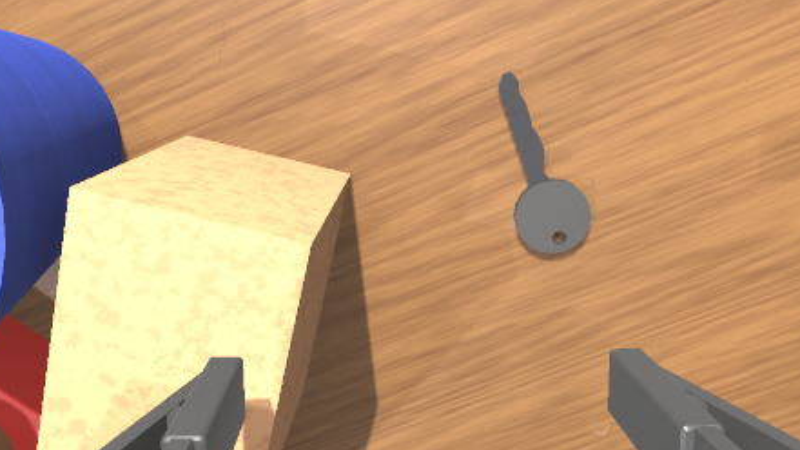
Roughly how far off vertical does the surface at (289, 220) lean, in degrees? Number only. 0
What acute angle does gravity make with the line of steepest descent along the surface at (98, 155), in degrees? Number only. 9
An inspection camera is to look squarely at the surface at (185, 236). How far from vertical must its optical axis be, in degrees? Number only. 0
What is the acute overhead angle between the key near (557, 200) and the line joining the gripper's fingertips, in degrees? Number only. 80
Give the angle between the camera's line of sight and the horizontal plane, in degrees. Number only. 74
